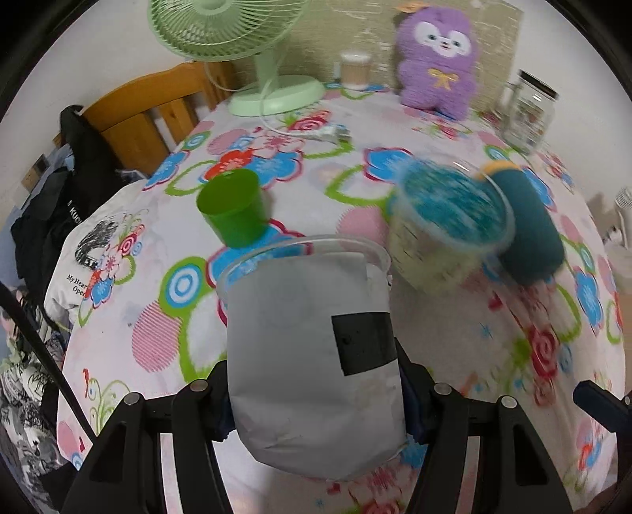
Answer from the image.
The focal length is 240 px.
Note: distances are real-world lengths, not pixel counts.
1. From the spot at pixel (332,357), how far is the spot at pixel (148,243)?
240 millimetres.
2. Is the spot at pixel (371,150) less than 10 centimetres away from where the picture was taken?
No.
